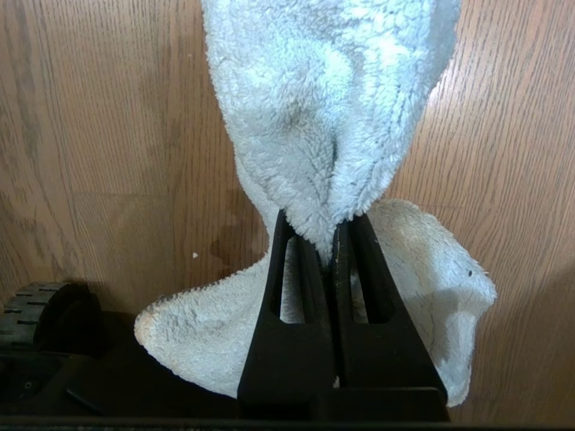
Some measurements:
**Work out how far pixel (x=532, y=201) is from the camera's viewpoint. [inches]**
Somewhere near 18.6 inches.

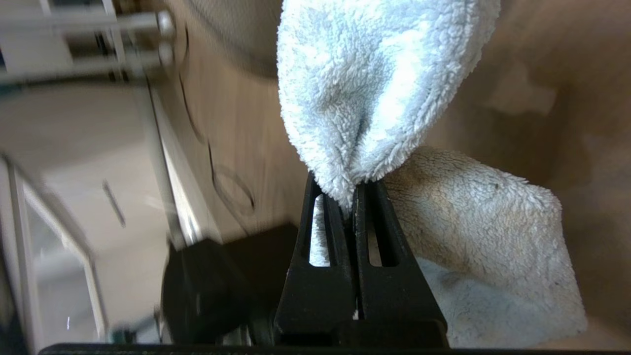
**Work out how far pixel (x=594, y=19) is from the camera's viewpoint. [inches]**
Somewhere near 6.7 inches.

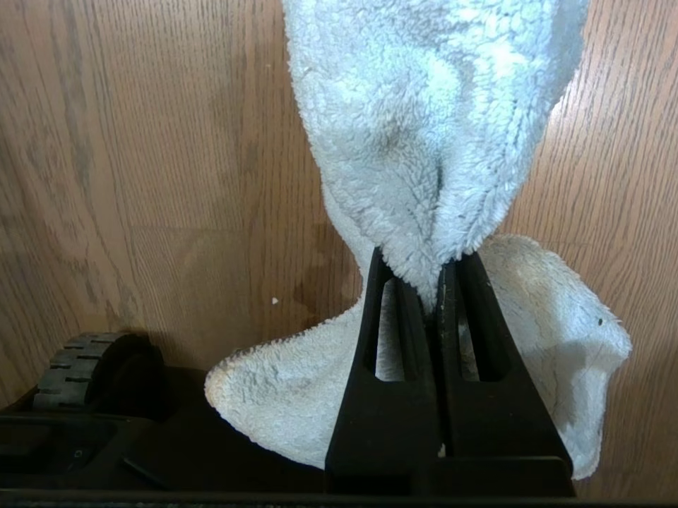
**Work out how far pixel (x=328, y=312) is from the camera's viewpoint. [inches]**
Somewhere near 21.0 inches.

